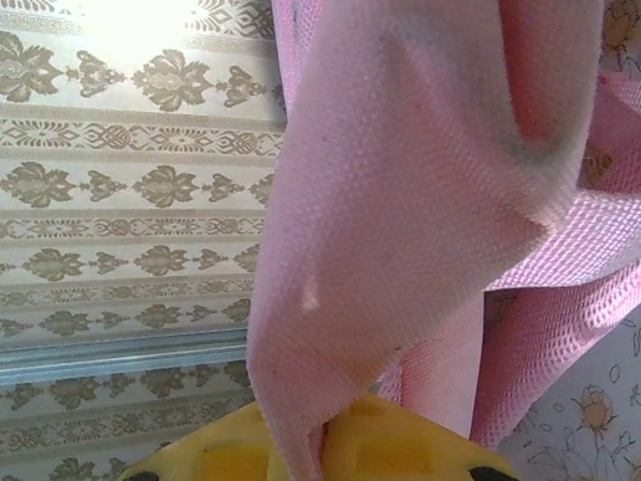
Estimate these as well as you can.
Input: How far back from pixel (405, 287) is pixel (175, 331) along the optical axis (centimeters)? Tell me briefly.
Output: About 73.7cm.
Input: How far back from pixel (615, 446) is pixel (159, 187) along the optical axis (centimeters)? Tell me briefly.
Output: About 33.6cm.
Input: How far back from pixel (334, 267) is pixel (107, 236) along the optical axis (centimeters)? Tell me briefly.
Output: About 53.2cm.
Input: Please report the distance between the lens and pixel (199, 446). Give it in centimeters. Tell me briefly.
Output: The camera is 7.0cm from pixel (199, 446).
